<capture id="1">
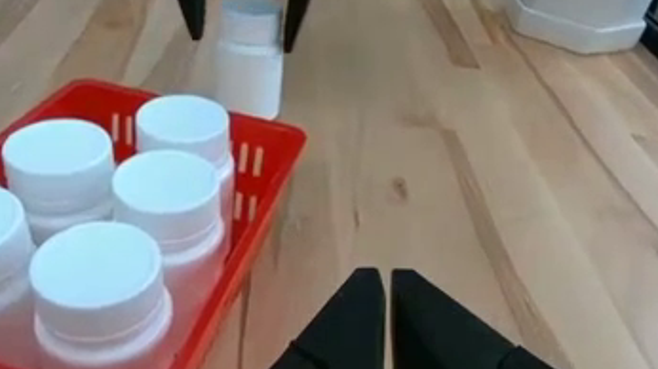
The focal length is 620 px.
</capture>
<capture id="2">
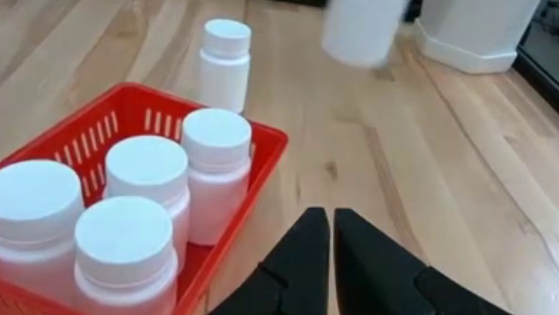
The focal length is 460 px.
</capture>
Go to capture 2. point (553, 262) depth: 0.307 m
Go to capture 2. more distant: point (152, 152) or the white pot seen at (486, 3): The white pot seen at (486, 3)
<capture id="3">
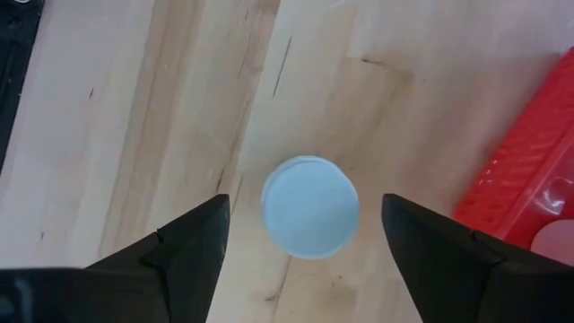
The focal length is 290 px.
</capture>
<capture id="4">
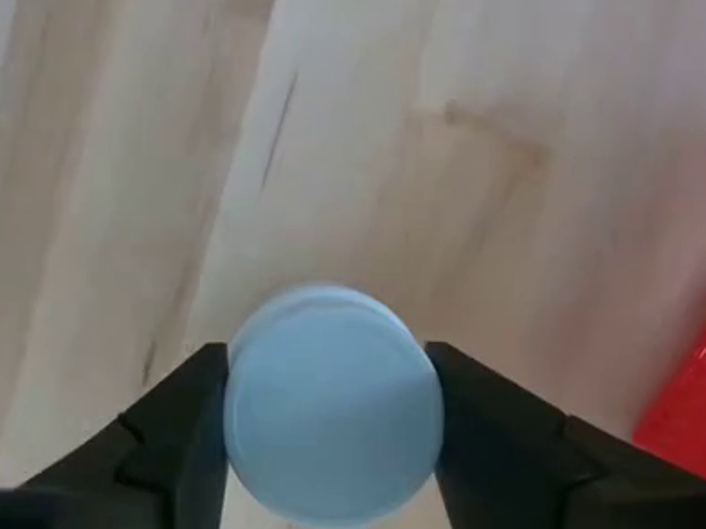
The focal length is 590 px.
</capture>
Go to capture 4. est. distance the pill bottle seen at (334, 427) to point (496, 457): 0.025 m
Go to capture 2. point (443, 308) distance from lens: 0.062 m
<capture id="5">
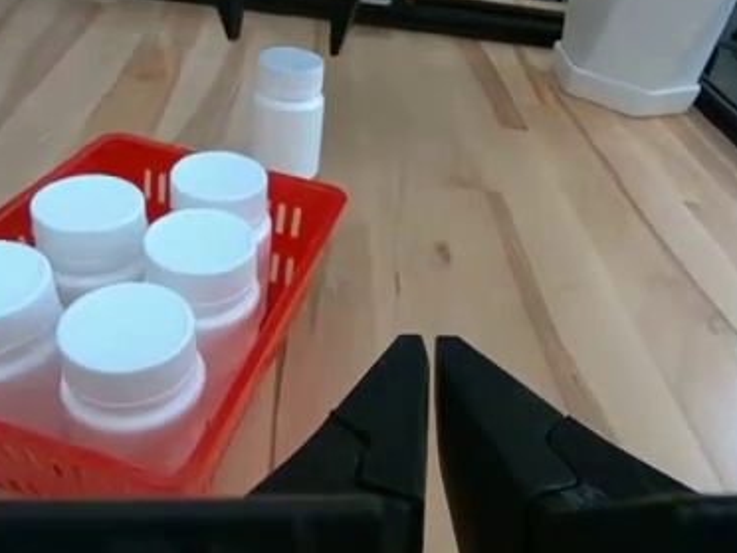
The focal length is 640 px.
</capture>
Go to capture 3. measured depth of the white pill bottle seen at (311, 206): 0.105 m
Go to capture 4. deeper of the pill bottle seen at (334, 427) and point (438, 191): Point (438, 191)
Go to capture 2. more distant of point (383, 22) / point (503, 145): Point (503, 145)
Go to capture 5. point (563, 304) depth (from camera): 0.330 m
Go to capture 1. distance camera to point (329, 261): 0.295 m
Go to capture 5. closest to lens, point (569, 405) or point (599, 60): Point (569, 405)
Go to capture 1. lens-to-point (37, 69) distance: 0.410 m
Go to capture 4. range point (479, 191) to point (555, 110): 0.033 m
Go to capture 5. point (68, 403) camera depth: 0.175 m
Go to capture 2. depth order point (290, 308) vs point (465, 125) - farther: Point (465, 125)
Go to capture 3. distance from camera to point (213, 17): 0.176 m
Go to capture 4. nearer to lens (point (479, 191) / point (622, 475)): Point (622, 475)
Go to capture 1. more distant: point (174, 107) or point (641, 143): Point (641, 143)
